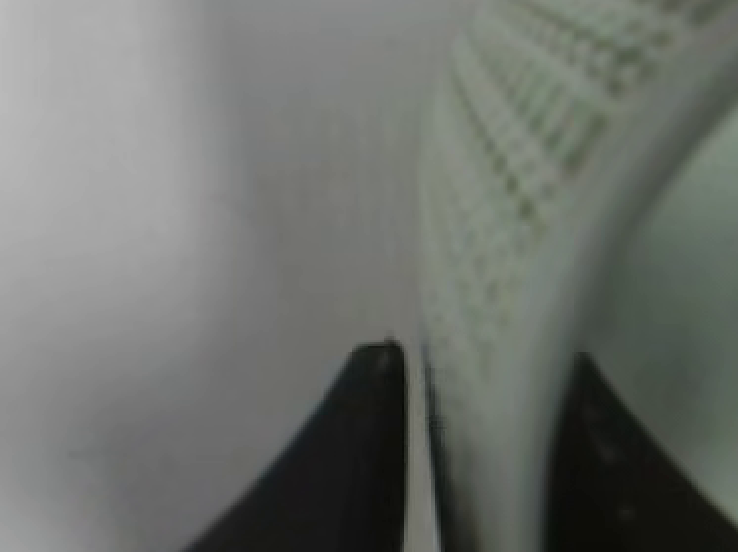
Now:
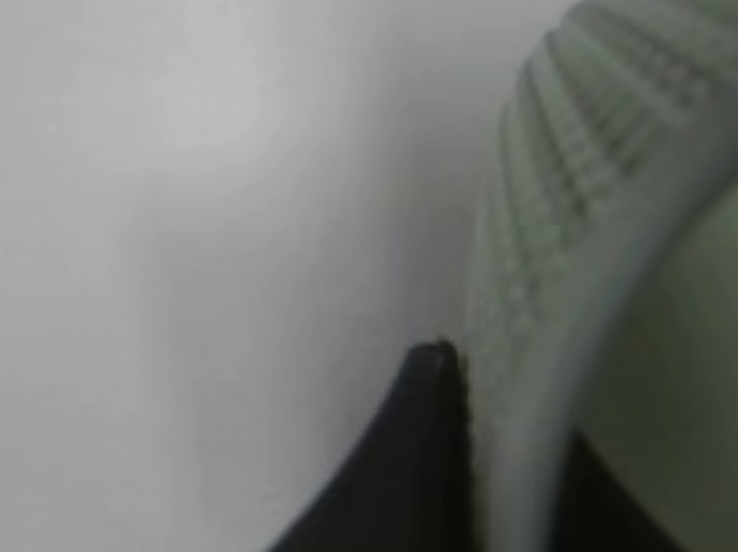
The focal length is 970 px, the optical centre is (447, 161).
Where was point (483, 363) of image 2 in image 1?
on the gripper
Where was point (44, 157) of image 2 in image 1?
out of view
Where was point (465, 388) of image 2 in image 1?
on the gripper
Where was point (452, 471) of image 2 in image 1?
on the gripper
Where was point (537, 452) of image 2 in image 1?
on the gripper
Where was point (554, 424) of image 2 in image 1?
on the gripper
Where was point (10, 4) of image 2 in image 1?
out of view
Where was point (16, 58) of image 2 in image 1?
out of view
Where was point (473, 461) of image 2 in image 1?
on the gripper
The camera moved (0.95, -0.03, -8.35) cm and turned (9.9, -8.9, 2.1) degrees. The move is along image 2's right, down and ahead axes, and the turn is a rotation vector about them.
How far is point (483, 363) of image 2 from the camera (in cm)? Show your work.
Match in image 1: it moves with the camera, so can't triangulate
Estimated depth ≈ 11.2 cm
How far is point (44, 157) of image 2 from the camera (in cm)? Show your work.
Match in image 1: out of view, so can't triangulate
Estimated depth ≈ 19.5 cm
